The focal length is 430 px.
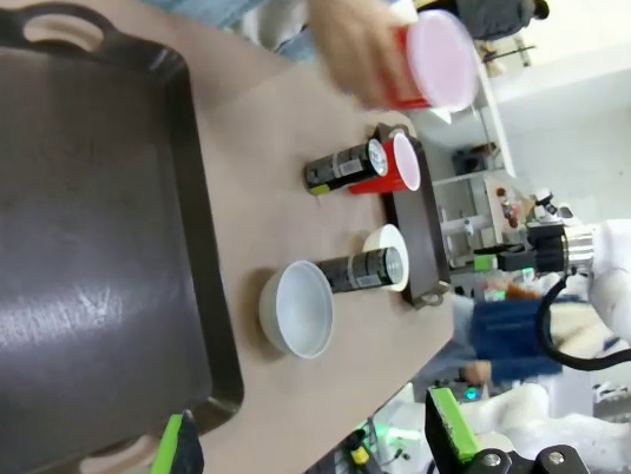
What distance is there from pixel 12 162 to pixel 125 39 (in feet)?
0.55

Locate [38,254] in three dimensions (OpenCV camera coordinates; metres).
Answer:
(-0.212, 0.012, 0.280)

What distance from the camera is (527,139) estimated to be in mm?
3858

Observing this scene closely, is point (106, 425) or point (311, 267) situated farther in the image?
point (311, 267)

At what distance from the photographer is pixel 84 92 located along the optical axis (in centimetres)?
33.3

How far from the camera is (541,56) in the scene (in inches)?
128.23

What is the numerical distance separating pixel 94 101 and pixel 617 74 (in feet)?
12.90

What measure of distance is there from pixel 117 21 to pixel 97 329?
30.6cm

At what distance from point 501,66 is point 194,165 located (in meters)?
3.79

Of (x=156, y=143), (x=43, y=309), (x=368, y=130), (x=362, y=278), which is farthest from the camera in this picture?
(x=368, y=130)

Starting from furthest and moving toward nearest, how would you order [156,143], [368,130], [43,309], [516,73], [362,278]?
[516,73] > [368,130] > [362,278] > [156,143] > [43,309]

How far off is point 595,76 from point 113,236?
12.524 feet

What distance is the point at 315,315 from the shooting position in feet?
1.69

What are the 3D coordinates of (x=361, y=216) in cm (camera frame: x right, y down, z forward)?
(7.9, -3.5, 72.6)

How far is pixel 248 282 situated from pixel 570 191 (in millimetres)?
4184

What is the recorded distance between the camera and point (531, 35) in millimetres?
3264

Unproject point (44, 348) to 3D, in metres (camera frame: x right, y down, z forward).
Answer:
(-0.205, 0.084, 0.271)

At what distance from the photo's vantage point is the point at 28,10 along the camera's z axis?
27.7cm

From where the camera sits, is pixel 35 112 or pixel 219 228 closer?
pixel 35 112

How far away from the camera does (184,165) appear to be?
0.41 meters

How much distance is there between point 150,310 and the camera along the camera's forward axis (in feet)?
1.20

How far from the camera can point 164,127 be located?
1.349 ft

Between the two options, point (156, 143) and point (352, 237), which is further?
point (352, 237)
